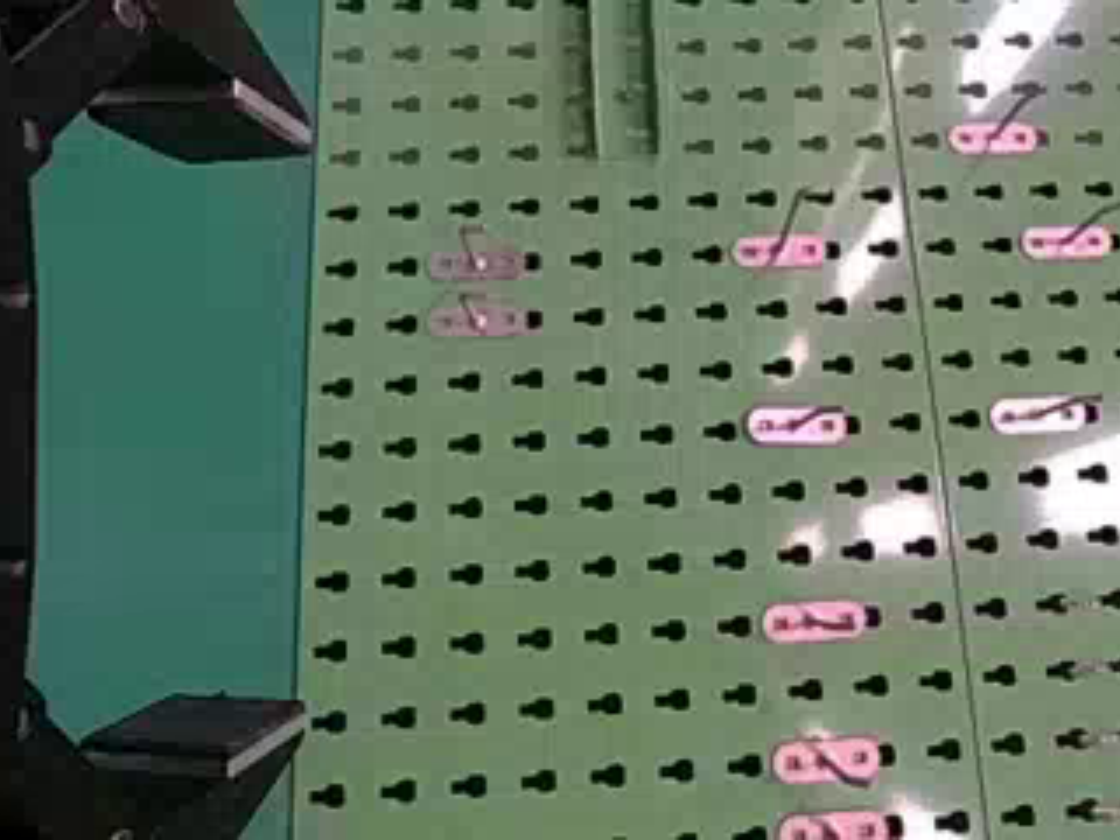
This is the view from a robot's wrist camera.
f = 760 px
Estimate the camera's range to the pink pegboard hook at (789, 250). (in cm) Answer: 62.6
